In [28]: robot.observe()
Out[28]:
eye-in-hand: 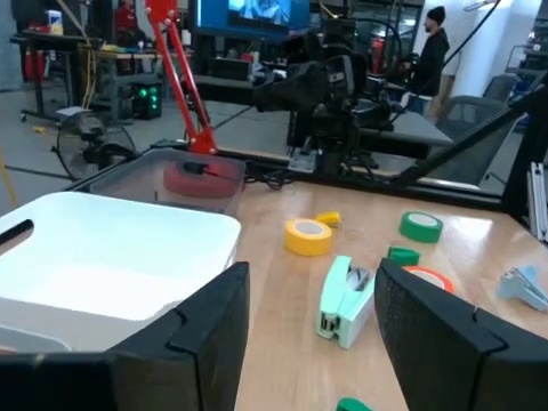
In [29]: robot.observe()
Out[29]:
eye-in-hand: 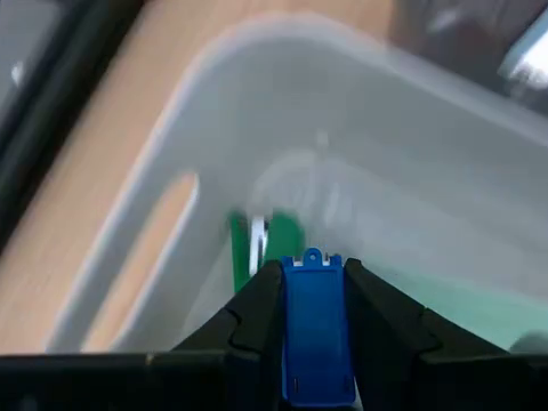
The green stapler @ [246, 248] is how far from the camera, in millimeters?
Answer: 136
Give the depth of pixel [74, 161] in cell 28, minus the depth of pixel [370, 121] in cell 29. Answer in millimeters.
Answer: 2436
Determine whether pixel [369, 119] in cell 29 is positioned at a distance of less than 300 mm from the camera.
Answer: Yes
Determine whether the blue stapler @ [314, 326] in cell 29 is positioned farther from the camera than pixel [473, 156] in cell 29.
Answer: No
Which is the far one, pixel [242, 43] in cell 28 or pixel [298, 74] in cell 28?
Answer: pixel [242, 43] in cell 28
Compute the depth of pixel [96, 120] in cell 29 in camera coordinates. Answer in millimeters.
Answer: 170
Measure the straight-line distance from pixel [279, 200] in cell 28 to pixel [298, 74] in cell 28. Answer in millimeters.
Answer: 204
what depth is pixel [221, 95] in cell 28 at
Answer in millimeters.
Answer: 1077
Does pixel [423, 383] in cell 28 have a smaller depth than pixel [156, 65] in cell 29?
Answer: Yes
